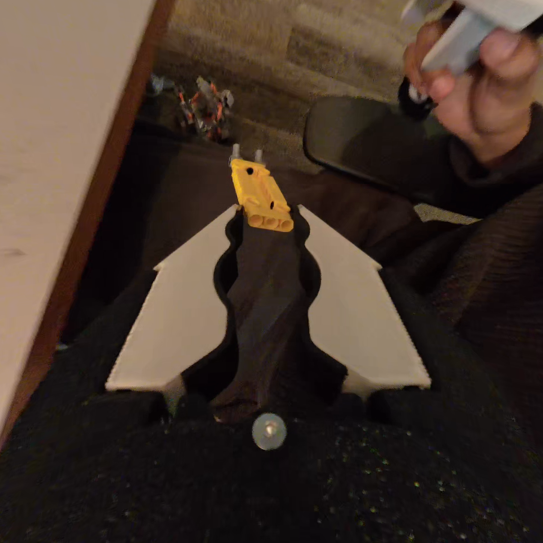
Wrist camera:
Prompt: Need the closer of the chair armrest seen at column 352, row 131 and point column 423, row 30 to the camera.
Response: Point column 423, row 30, it seems.

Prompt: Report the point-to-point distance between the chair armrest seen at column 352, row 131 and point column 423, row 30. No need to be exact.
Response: Looks like 10 cm.

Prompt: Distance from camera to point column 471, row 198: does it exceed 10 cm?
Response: yes

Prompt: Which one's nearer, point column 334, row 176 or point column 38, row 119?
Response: point column 38, row 119

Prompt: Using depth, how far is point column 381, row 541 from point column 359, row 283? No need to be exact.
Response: I get 6 cm.

